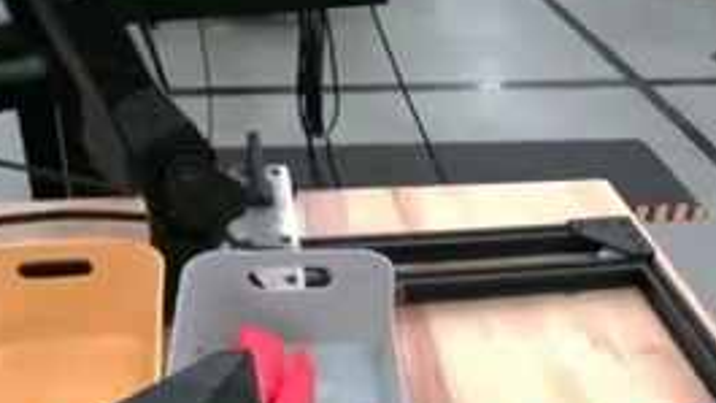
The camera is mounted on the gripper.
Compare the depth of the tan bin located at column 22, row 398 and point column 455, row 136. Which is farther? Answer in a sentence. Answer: Of the two, the tan bin located at column 22, row 398 and point column 455, row 136, the farther is point column 455, row 136.
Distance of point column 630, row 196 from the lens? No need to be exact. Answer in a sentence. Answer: Point column 630, row 196 lies at roughly 264 cm from the camera.
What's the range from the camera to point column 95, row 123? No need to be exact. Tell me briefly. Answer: The depth of point column 95, row 123 is 59 cm.
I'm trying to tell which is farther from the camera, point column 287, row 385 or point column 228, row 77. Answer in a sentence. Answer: Between point column 228, row 77 and point column 287, row 385, the one that lies farther from the camera is point column 228, row 77.
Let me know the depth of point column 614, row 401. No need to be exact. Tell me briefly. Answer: Point column 614, row 401 is at a depth of 61 cm.
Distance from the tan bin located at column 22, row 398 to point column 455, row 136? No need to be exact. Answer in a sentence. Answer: A string stretched from point column 455, row 136 to the tan bin located at column 22, row 398 would measure 241 cm.
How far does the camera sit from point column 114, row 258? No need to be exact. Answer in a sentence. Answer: The estimated depth of point column 114, row 258 from the camera is 63 cm.
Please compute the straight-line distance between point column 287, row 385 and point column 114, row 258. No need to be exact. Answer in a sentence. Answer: Taking depth into account, point column 287, row 385 and point column 114, row 258 are 15 cm apart.
